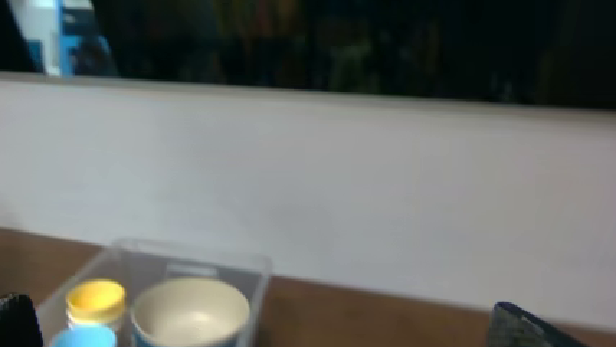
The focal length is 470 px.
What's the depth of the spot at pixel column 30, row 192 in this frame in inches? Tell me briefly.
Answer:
Roughly 41.3 inches from the viewpoint.
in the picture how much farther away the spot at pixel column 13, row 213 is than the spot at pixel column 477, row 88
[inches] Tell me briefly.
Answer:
8.9 inches farther.
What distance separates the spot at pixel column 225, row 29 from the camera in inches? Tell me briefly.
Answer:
Depth: 35.9 inches.
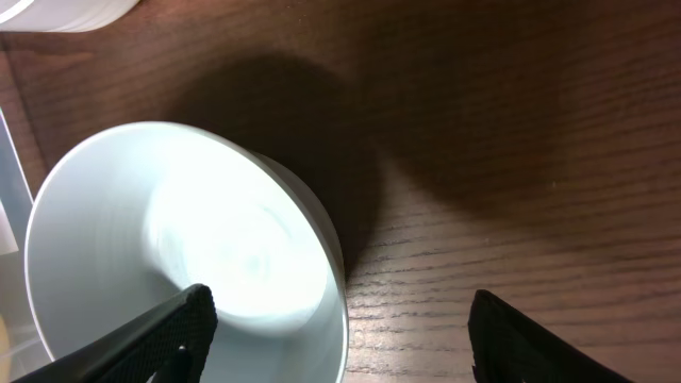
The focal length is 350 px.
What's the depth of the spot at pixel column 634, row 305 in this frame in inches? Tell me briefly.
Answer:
Roughly 4.8 inches from the viewpoint.
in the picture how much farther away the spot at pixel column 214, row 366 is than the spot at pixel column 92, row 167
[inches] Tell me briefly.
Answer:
0.9 inches farther.
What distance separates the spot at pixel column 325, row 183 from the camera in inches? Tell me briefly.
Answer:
Depth: 5.6 inches.
